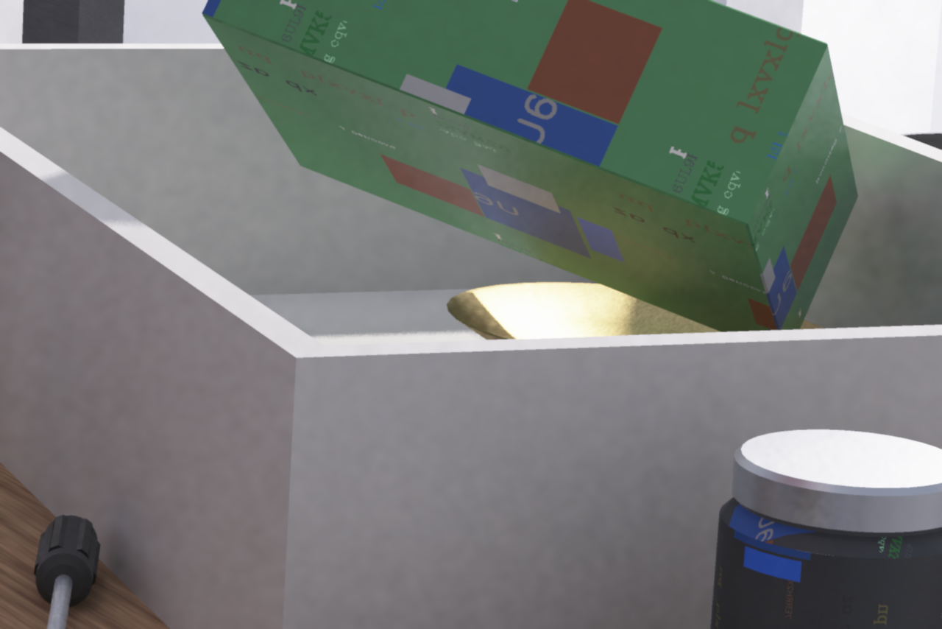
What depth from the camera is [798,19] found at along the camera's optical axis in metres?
3.82

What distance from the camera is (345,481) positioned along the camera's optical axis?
3.792 feet

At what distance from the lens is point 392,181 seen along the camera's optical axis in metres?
1.59

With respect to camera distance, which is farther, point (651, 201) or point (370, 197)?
point (370, 197)

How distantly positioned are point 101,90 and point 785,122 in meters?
0.42

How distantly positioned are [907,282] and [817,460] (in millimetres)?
467

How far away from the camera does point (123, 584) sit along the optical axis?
1311 millimetres

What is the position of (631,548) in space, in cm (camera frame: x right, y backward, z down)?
(5.1, -119.9, 7.5)

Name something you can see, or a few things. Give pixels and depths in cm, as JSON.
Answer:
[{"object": "screwdriver", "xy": [66, 566], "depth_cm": 127.2}]

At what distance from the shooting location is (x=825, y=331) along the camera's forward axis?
1.22m

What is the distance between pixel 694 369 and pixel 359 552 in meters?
0.12

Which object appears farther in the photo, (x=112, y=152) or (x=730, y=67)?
(x=112, y=152)

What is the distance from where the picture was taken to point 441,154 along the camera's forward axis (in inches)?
59.39

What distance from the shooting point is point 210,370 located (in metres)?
1.22

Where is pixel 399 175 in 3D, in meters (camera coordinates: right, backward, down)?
(-0.030, -1.578, -0.058)

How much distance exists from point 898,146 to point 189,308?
447 mm

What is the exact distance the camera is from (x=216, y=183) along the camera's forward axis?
5.730ft

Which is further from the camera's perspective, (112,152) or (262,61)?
(112,152)
